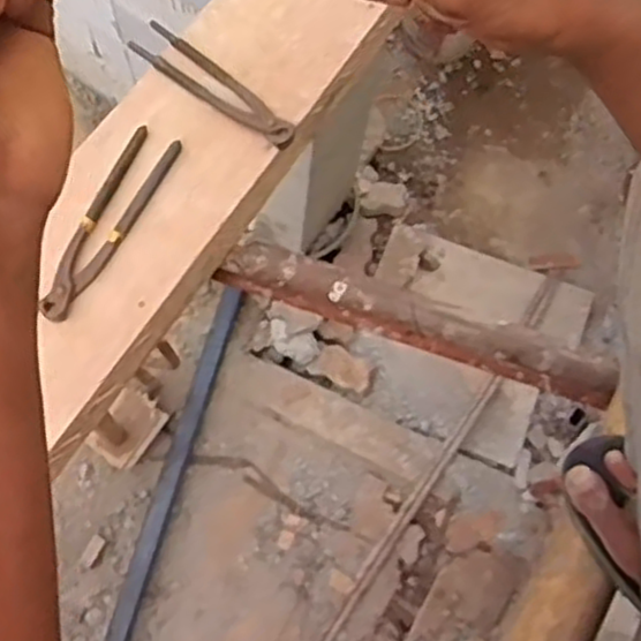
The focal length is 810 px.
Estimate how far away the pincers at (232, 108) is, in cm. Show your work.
Edges: (130, 40), (282, 149)
Real span: about 20.6 cm
Apparent span = sqrt((282 - 130)^2 + (149 - 40)^2) = 187 px
Distance from the camera = focal length * real span / apparent span = 810 * 20.6 / 187 = 89.2 cm
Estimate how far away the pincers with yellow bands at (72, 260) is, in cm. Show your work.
Edges: (173, 141), (58, 322)
Real span: about 22.2 cm
Apparent span = sqrt((173 - 58)^2 + (322 - 141)^2) = 214 px
Distance from the camera = focal length * real span / apparent span = 810 * 22.2 / 214 = 84.0 cm
